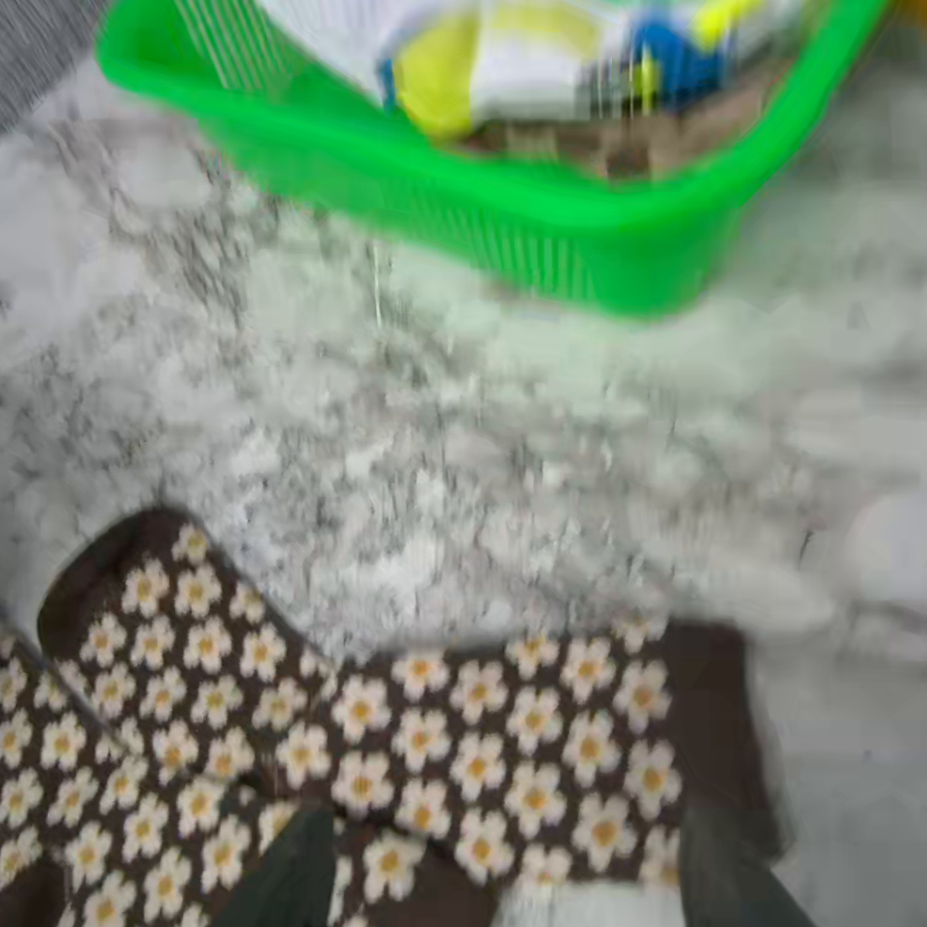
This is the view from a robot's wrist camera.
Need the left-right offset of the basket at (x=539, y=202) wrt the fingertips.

Right: 0.009 meters.

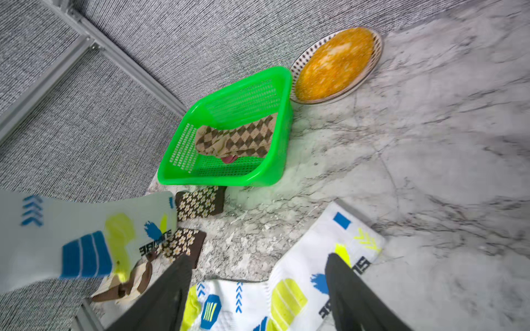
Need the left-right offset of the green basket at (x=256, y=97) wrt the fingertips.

Left: 0.007 meters.

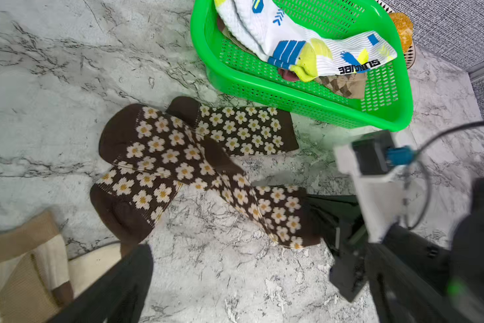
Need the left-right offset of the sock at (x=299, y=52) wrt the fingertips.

Right: 0.072 meters.

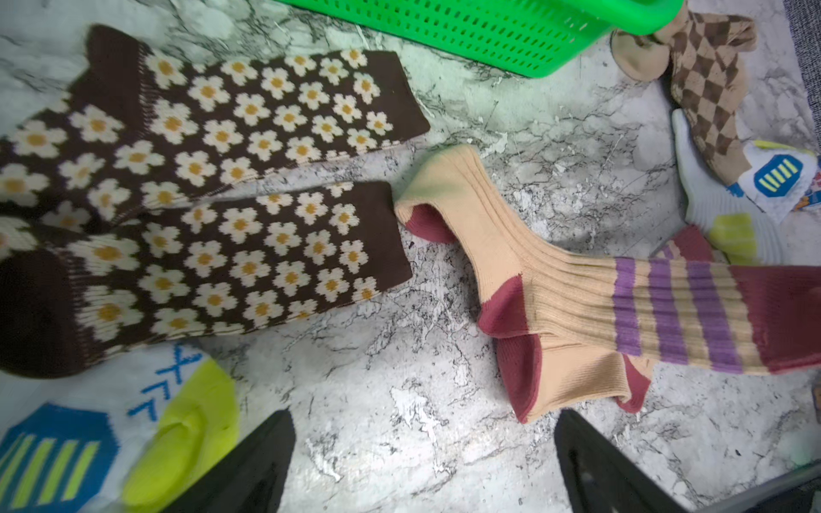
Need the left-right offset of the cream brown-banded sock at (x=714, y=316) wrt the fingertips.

Right: 0.186 meters.

